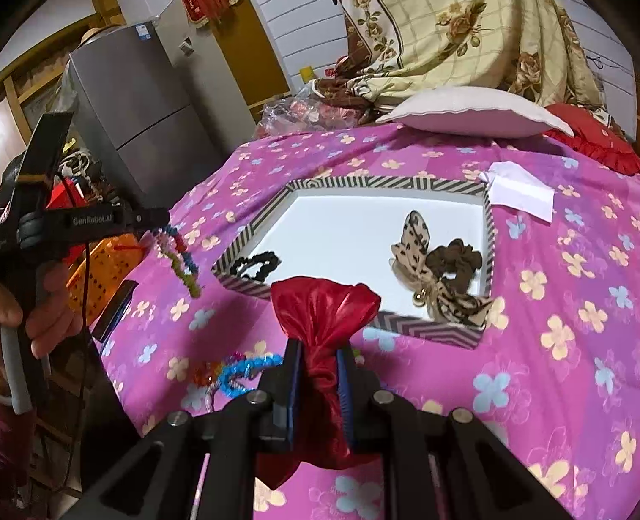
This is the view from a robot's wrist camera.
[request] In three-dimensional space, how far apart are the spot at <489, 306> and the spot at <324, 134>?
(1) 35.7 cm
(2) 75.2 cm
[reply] (2)
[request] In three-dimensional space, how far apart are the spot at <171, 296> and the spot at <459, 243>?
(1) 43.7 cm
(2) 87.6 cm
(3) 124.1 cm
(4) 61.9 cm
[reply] (1)
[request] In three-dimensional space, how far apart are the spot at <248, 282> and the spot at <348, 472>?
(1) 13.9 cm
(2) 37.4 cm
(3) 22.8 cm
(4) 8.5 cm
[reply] (3)
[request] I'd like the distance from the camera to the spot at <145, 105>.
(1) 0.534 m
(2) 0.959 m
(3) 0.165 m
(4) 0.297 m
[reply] (2)
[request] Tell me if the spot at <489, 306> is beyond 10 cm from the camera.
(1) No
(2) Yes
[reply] (2)
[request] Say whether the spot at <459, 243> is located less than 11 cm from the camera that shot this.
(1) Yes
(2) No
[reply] (2)
